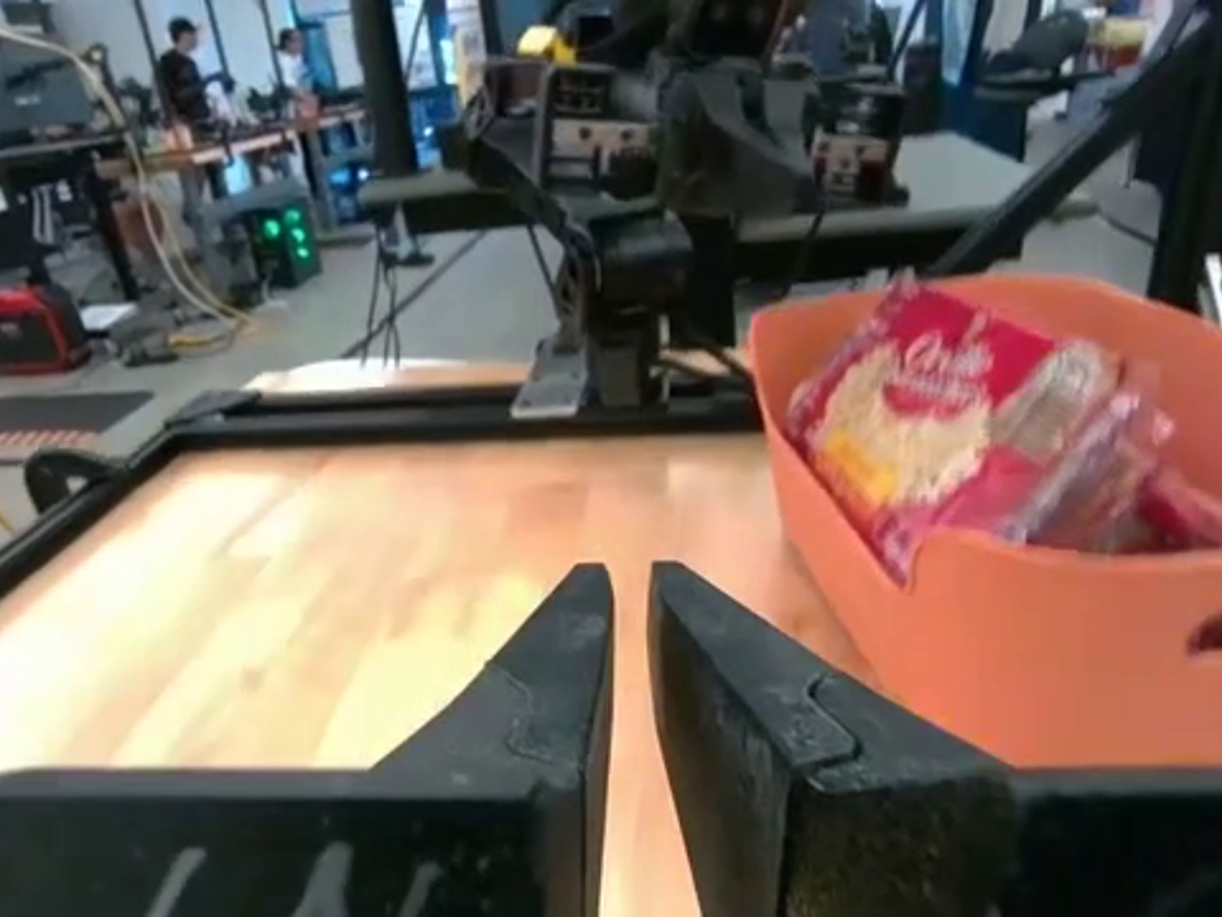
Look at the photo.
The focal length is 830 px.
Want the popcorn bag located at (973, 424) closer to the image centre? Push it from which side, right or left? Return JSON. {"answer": "right"}
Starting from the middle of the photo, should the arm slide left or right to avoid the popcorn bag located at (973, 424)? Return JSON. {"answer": "left"}
